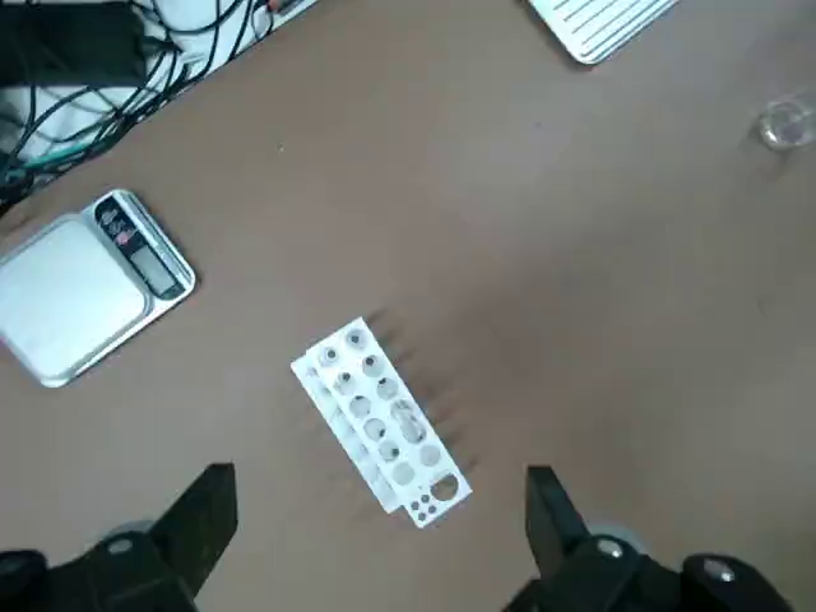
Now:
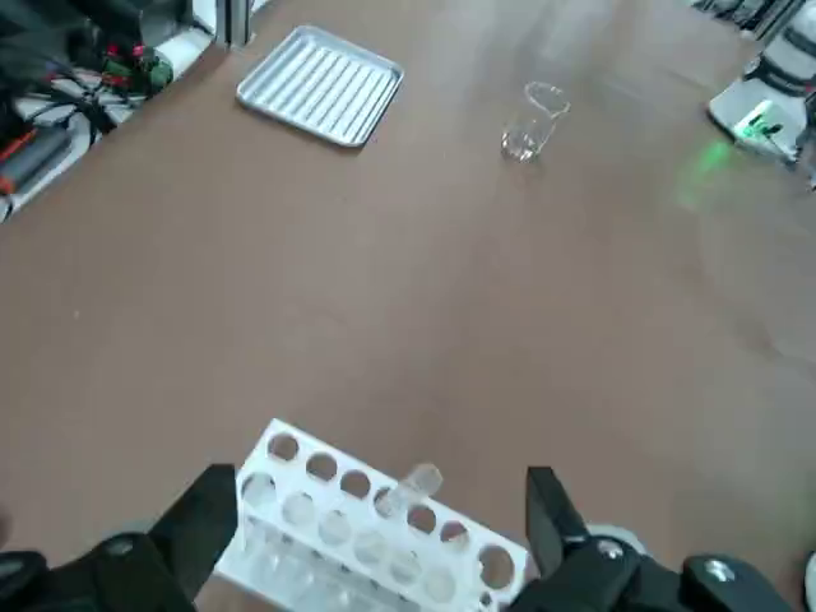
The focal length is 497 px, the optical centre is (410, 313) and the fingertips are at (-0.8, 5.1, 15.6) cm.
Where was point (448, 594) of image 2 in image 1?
[404, 481]
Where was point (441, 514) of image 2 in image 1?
[430, 438]
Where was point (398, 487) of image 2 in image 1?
[413, 407]
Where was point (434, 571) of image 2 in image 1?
[404, 464]
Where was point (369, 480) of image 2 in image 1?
[398, 390]
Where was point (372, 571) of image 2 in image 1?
[368, 442]
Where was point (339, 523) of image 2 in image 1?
[364, 405]
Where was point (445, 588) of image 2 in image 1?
[404, 477]
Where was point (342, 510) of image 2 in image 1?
[369, 399]
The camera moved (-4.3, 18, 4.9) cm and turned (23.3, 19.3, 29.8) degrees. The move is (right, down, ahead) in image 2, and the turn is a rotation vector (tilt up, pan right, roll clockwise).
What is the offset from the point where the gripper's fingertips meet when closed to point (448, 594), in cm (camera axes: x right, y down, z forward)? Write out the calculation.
Same point in image 1: (404, 481)
Lens distortion: small
Corrected for the turn = (404, 481) rotated by (-23.3, -19.3, -29.8) degrees = (388, 785)
Parallax in y = 785 - 594 = 191 px
Pixels from centre = 785 - 313 = 472 px
Depth = (focal length * move down - pixels from centre * move ahead) / parallax = (497 * 18 - 472 * 4.9) / 191 = (8946 - 2312.8) / 191 = 6633.2 / 191 = 34.7 cm
Right of the camera: about 2.7 cm
Down from the camera: about 19.9 cm
From the fingertips = (right, down, depth) - fingertips = (2.7, 19.9, 34.7) - (-0.8, 5.1, 15.6) = (3.5, 14.8, 19.1) cm
Would the fingertips close on that exact spot? no
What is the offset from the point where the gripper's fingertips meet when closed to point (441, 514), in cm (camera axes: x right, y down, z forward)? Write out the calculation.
Same point in image 1: (430, 438)
Lens distortion: small
Corrected for the turn = (430, 438) rotated by (-23.3, -19.3, -29.8) degrees = (387, 703)
Parallax in y = 703 - 514 = 189 px
Pixels from centre = 703 - 313 = 390 px
Depth = (focal length * move down - pixels from centre * move ahead) / parallax = (497 * 18 - 390 * 4.9) / 189 = (8946 - 1911) / 189 = 7035 / 189 = 37.2 cm
Right of the camera: about 2.4 cm
Down from the camera: about 15.2 cm
From the fingertips = (right, down, depth) - fingertips = (2.4, 15.2, 37.2) - (-0.8, 5.1, 15.6) = (3.2, 10.1, 21.6) cm
Would the fingertips close on that exact spot? no
